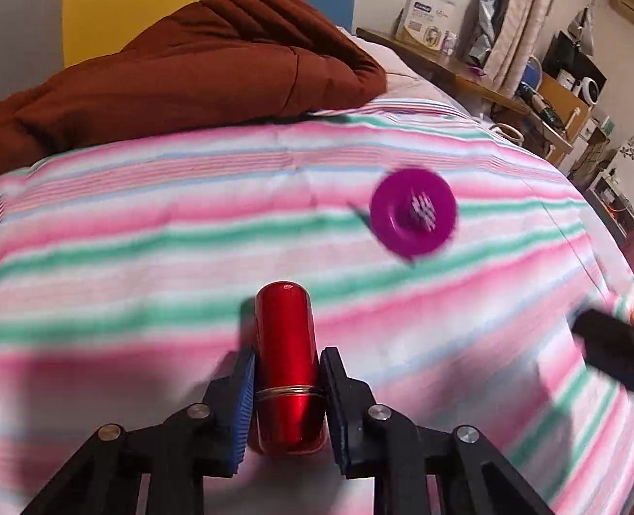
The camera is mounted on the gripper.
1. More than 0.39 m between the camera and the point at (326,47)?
no
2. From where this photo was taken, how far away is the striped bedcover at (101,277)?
0.123 m
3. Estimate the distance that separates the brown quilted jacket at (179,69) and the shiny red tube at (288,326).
0.213 m
